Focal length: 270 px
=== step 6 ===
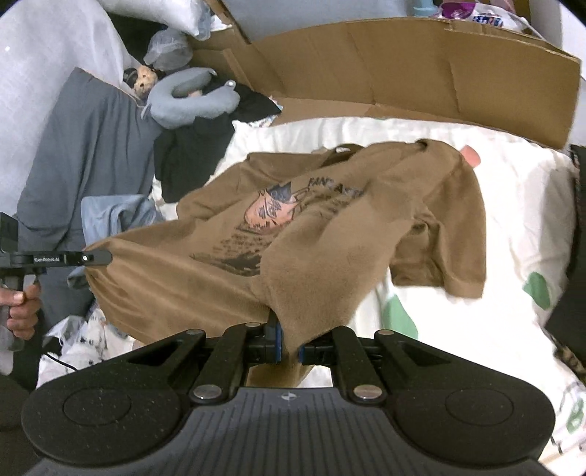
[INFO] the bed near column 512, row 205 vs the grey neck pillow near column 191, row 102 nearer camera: The bed.
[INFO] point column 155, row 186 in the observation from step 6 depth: 75.3 centimeters.
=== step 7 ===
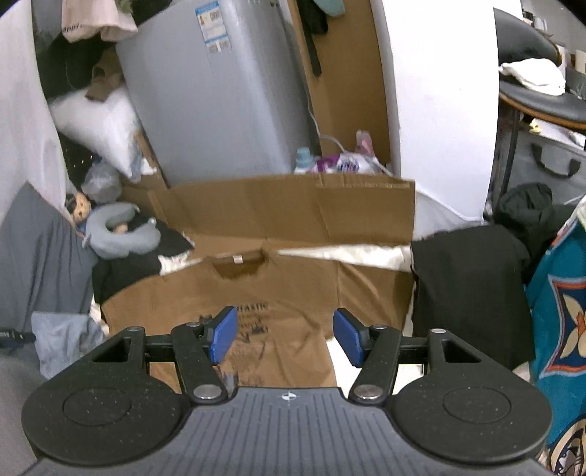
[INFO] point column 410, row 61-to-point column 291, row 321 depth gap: 21.3 centimeters.
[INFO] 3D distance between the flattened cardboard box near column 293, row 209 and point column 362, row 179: 22.6 centimeters.
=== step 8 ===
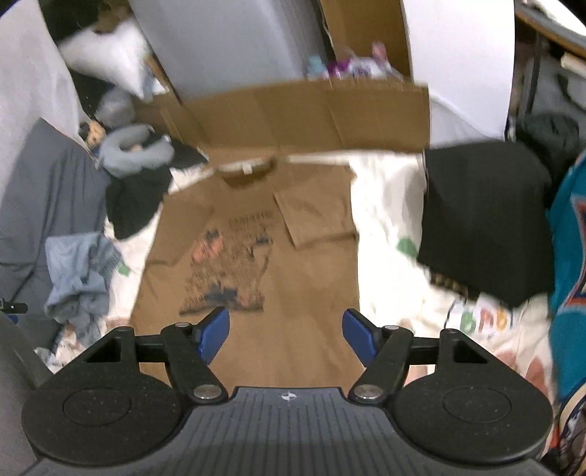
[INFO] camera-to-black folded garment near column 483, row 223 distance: 38.4 centimeters.
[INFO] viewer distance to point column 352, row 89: 55.9 centimeters.
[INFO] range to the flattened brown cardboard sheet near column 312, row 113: 67.0 centimeters.
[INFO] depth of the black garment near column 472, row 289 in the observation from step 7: 45.8 centimeters.
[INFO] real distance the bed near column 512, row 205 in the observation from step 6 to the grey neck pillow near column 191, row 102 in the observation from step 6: 75.2 centimeters.
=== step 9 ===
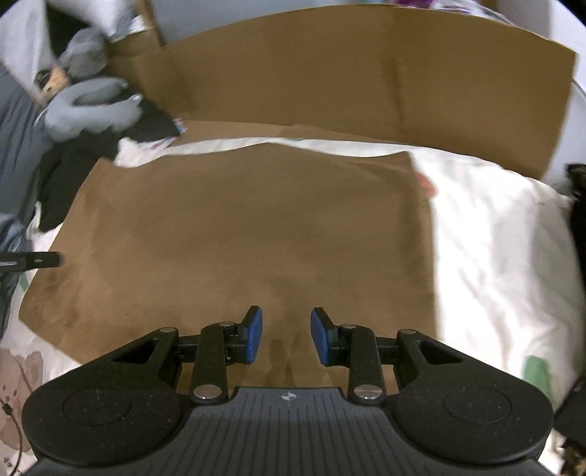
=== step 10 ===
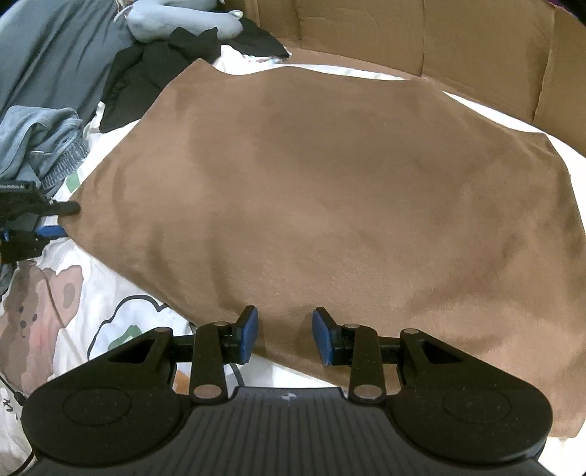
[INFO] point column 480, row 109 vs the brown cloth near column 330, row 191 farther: Point column 480, row 109.
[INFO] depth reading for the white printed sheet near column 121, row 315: 20.5 centimeters.
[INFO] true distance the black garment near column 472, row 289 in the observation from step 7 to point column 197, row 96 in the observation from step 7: 85.1 centimeters.
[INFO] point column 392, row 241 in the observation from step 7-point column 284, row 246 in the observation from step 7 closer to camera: Point column 392, row 241 in the observation from step 7.
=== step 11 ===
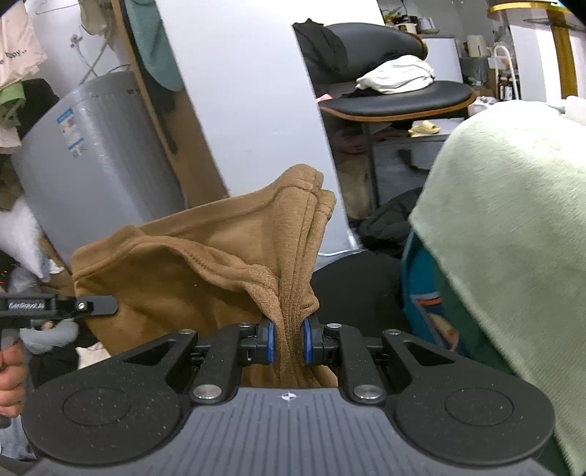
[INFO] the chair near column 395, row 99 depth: 67.1 centimeters.
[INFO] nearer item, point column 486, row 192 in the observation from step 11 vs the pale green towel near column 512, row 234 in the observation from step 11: The pale green towel near column 512, row 234 in the observation from step 11.
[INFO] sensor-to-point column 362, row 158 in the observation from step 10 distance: 24.0 centimeters.
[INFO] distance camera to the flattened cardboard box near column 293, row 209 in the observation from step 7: 78.7 centimeters.
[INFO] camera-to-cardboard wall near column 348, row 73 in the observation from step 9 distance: 35.4 centimeters.
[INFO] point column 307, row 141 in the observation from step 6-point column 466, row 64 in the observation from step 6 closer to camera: Point column 466, row 64 in the observation from step 6.
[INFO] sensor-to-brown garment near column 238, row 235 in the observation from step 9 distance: 29.6 centimeters.
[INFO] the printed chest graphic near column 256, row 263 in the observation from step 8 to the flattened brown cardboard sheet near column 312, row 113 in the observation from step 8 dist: 43.2 centimeters.
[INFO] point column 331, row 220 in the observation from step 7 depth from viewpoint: 75.2 centimeters.
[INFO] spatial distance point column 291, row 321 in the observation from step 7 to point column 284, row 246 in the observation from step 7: 29.6 centimeters.
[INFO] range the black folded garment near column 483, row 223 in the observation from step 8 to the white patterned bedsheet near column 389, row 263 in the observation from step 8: 19.4 centimeters.
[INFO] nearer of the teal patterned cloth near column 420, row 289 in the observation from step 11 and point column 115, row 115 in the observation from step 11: The teal patterned cloth near column 420, row 289 in the observation from step 11.
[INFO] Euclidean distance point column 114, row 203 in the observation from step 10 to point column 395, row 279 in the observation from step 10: 30.6 centimeters.
